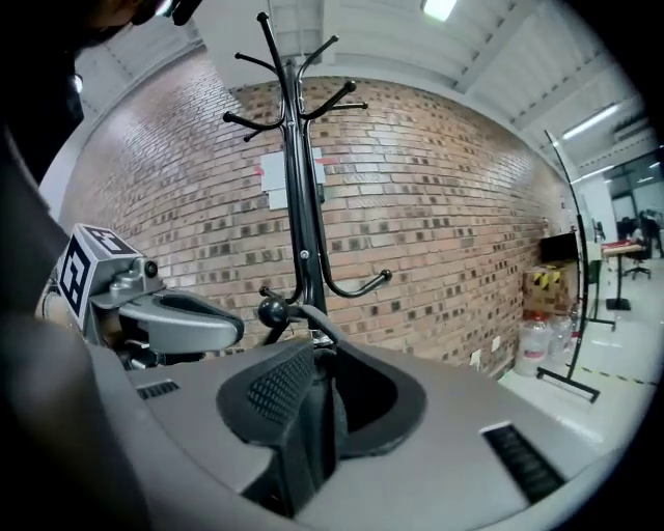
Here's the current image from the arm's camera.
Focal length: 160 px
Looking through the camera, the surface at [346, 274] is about 25.3 in away.
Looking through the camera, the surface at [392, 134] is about 27.4 in away.
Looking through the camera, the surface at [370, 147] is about 26.7 in away.
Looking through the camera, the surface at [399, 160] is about 27.1 in away.
